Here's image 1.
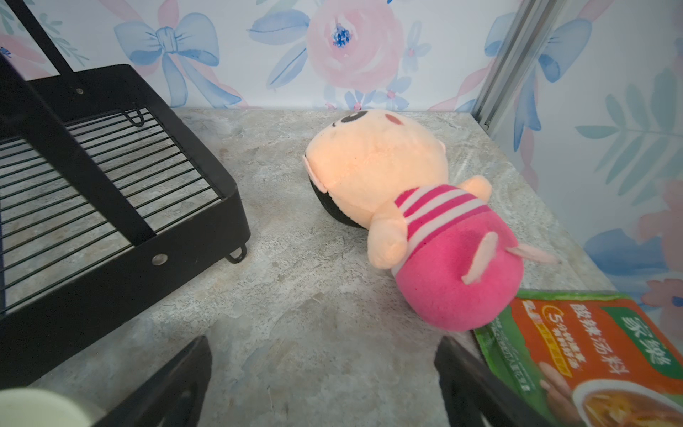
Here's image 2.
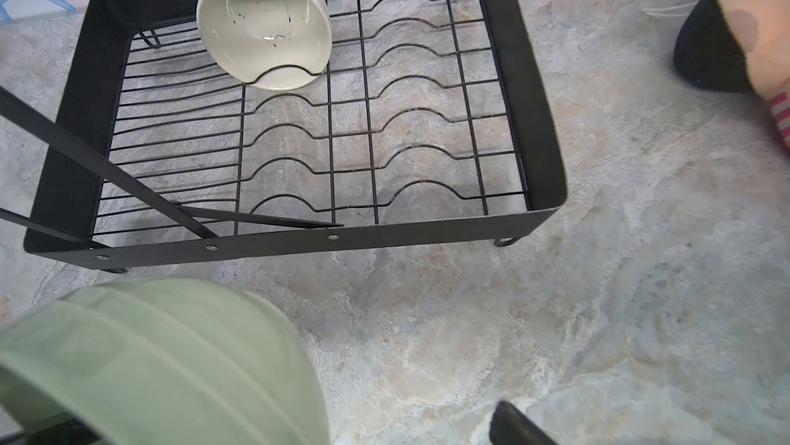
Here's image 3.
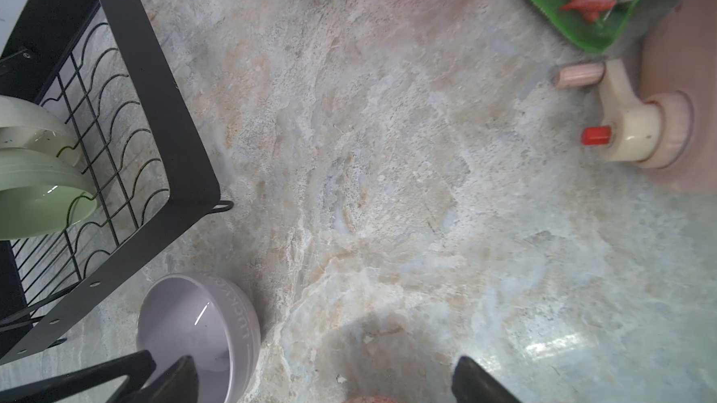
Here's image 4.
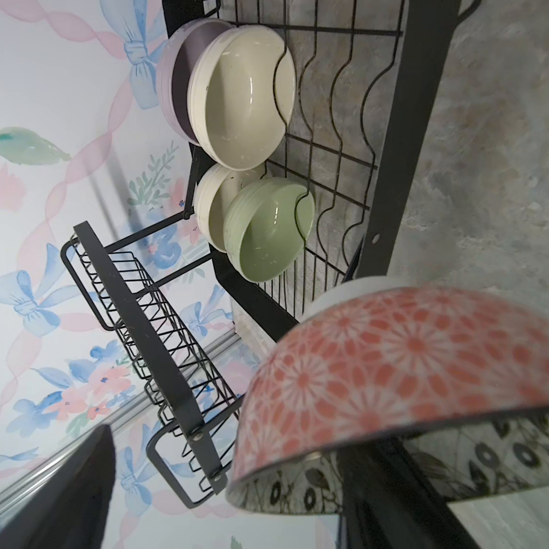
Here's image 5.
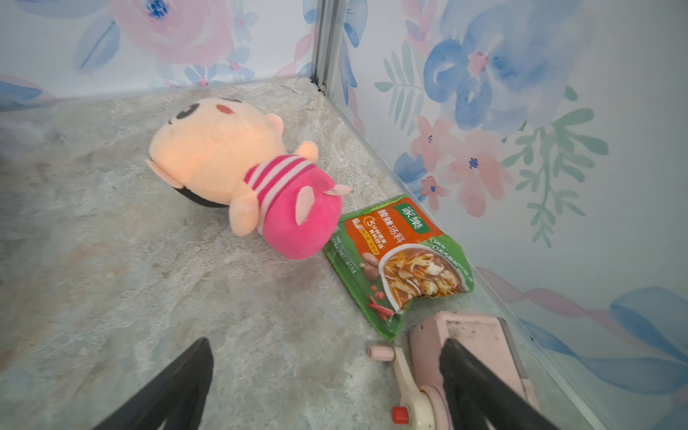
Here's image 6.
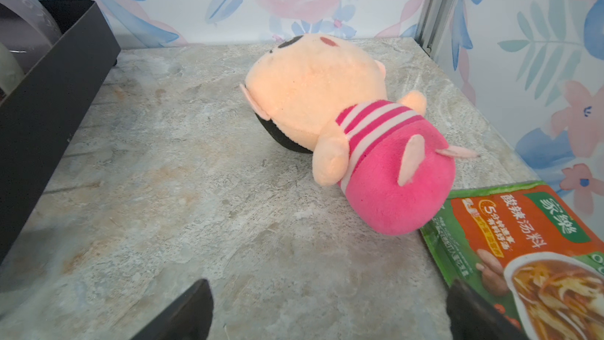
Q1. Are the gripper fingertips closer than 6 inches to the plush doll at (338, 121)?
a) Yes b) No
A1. a) Yes

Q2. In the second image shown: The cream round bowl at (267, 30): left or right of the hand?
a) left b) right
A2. a) left

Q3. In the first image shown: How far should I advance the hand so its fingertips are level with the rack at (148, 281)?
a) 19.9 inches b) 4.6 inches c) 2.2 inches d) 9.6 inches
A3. c) 2.2 inches

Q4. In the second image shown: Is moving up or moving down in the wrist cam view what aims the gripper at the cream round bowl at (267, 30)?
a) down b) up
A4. b) up

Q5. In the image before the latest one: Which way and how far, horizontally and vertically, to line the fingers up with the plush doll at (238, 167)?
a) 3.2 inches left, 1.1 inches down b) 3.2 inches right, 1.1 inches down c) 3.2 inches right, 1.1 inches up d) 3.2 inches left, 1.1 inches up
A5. d) 3.2 inches left, 1.1 inches up

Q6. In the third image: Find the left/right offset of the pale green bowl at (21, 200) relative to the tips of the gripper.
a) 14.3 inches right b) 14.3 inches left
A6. b) 14.3 inches left

